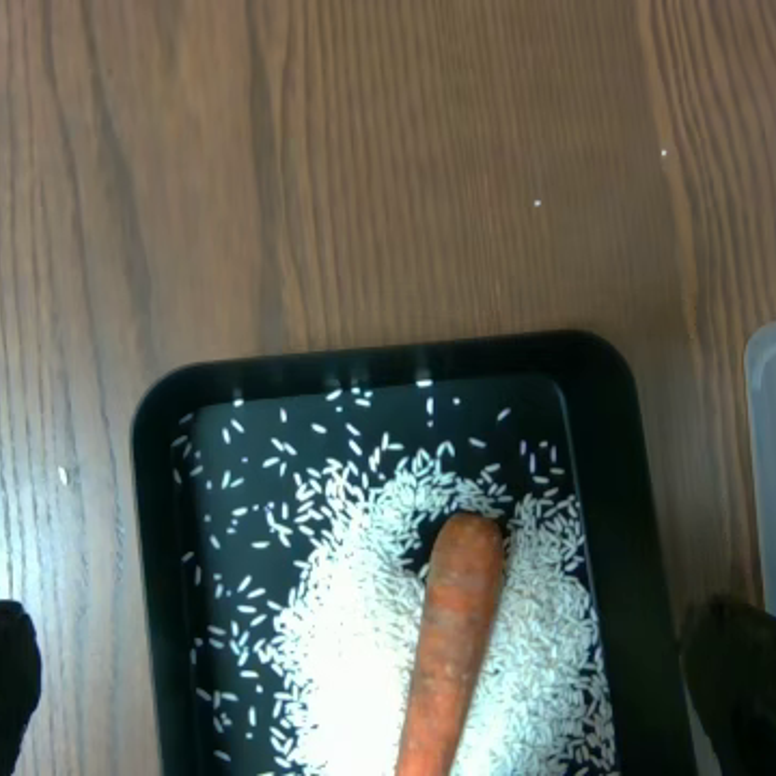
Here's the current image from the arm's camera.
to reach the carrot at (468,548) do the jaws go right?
yes
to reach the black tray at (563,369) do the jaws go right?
yes
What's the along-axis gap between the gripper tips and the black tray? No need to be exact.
0.20 meters forward.
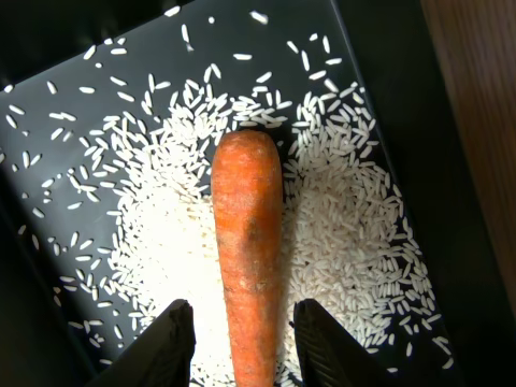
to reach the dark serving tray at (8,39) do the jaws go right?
no
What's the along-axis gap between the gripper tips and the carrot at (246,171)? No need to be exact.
0.04 meters forward.
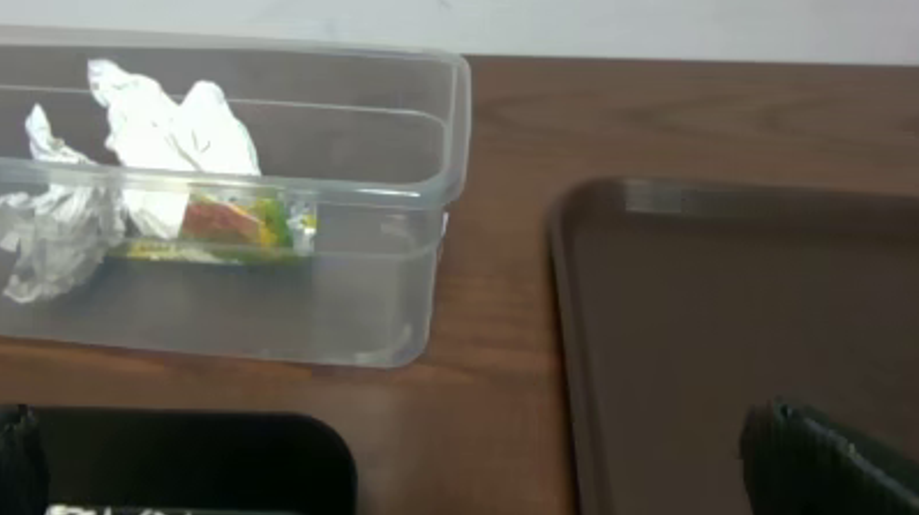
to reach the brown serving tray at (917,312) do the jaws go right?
yes
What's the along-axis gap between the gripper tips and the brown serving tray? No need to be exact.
0.22 meters forward.
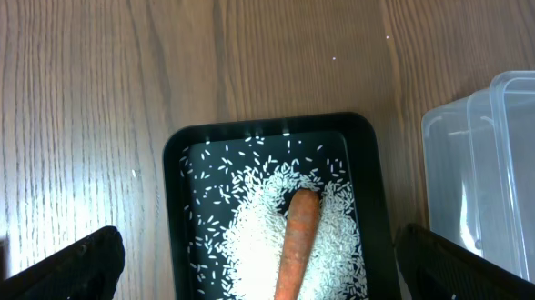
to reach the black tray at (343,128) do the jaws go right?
yes
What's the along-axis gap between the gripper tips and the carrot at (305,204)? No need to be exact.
0.14 meters forward.
